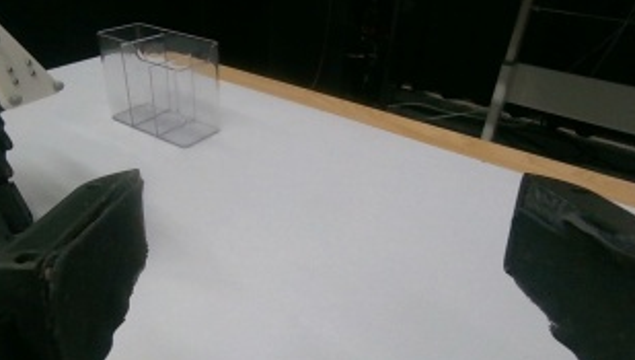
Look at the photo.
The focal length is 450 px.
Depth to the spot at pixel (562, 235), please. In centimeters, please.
8.2 centimeters
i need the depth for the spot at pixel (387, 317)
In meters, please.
0.293 meters
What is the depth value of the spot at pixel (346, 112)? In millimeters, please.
615 millimeters
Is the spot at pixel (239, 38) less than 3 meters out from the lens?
yes
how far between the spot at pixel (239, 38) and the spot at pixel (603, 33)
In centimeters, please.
130.8 centimeters
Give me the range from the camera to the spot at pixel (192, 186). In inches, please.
15.9 inches
